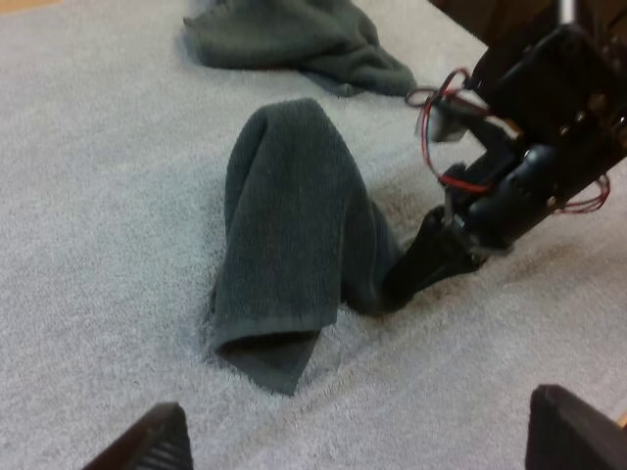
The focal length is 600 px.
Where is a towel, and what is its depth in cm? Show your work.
Location: (312, 245)
Endpoints: (294, 390), (325, 114)
Size in pixels = √((325 - 294)² + (390 - 114)²) = 278 px
True size ≈ 18.8 cm
Distance from the camera = focal length · true size / size in pixels = 600 · 18.8 / 278 = 40.6 cm
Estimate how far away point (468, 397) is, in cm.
43.3
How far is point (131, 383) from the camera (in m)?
0.39
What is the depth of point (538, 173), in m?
0.33
